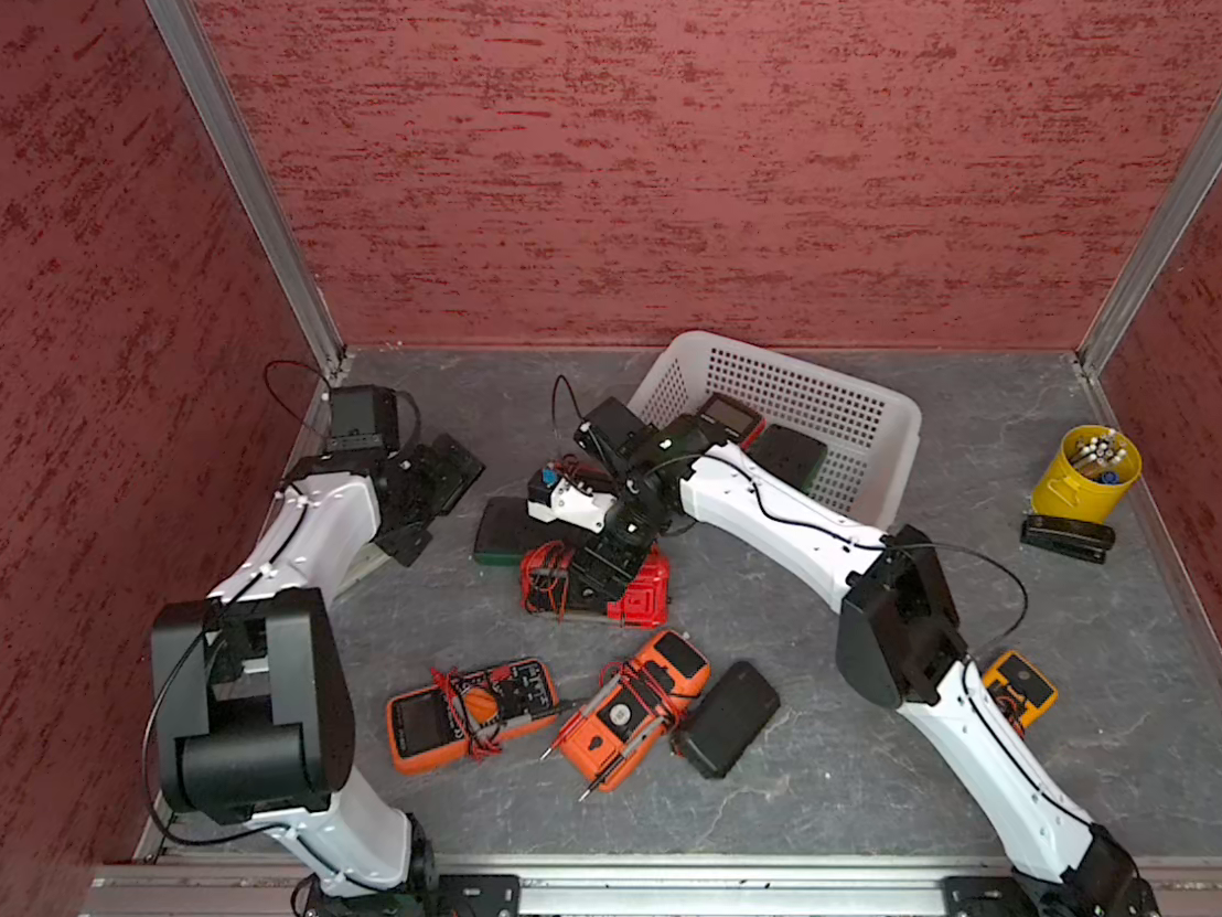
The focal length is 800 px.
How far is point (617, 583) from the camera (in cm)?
83.4
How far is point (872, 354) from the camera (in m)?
1.242
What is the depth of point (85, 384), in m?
0.754
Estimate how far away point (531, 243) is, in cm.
111.6
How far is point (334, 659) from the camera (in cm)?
50.1
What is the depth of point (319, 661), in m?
0.475
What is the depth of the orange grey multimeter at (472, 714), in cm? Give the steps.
Endpoints: (387, 737), (557, 691)
True span ≈ 17.7 cm
Apparent span = sqrt((557 - 387)^2 + (737 - 691)^2) = 176 px
Depth = focal length * true span / apparent span = 800 * 17.7 / 176 = 80.5 cm
